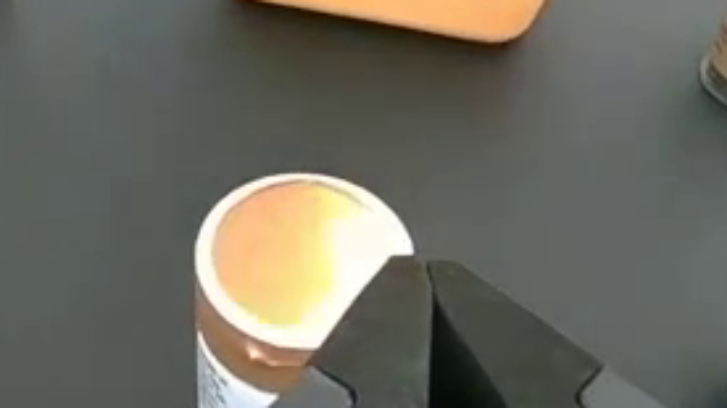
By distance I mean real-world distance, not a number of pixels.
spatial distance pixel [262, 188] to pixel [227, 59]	22.6 cm
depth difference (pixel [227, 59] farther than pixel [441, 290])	34.8 cm
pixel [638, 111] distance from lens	46.0 cm
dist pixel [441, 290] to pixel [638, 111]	39.6 cm
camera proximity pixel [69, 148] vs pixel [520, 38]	pixel [69, 148]
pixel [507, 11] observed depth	45.5 cm
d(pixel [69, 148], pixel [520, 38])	25.9 cm
